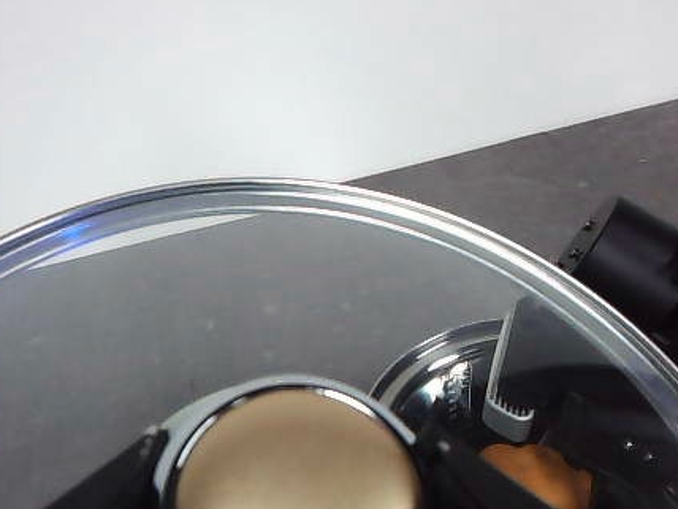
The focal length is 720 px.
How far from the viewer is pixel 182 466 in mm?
108

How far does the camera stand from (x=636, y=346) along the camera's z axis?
0.700ft

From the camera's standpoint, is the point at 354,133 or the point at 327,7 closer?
the point at 327,7

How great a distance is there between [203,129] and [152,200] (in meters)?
0.65

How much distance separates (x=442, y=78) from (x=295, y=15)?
0.653ft

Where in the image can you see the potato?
(544, 479)

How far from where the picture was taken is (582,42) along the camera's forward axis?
897mm

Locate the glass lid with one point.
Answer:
[92,335]

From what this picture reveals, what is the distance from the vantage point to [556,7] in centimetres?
86.0

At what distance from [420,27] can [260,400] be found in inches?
30.39

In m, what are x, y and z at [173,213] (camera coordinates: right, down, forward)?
(-0.048, -0.012, 0.206)

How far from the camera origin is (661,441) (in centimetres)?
21.2

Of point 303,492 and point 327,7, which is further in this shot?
point 327,7

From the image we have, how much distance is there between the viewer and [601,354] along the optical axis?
22.0cm

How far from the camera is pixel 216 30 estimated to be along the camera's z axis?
2.502 ft

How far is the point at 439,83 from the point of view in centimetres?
87.8

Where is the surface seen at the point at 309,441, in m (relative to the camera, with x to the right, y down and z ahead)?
(-0.004, 0.029, 0.109)

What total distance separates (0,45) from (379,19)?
0.39m
